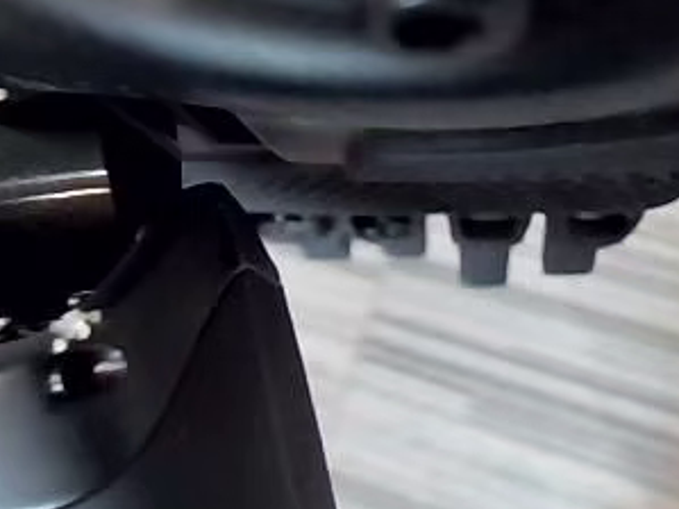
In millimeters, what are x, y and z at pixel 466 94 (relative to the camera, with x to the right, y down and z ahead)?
(10, -12, 53)

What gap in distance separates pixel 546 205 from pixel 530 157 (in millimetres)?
15

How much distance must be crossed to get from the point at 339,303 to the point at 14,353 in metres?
0.524

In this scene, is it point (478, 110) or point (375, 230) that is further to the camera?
point (375, 230)

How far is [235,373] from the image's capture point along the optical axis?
0.212 ft

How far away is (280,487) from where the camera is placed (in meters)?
0.068

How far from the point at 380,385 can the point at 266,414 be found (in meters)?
0.499

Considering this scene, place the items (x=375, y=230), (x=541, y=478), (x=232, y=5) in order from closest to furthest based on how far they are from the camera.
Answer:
(x=232, y=5) → (x=375, y=230) → (x=541, y=478)

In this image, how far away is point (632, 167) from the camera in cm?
6.8

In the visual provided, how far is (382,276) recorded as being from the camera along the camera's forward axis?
0.562 metres

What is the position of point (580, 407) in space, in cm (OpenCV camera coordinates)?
(18.5, 11.8, 50.8)

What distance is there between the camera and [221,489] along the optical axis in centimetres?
6.0

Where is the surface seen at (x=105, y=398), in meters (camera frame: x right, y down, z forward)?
(-0.018, 0.011, 0.052)

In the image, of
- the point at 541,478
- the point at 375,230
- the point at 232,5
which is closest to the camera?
the point at 232,5

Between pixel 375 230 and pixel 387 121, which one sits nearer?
pixel 387 121

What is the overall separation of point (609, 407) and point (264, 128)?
0.501 meters

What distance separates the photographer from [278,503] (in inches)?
2.64

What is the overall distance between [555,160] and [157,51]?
0.123 feet

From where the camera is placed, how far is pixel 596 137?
6.4 cm

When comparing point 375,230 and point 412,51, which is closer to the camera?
point 412,51

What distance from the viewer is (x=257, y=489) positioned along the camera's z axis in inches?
2.54

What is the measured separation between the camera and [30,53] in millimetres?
54
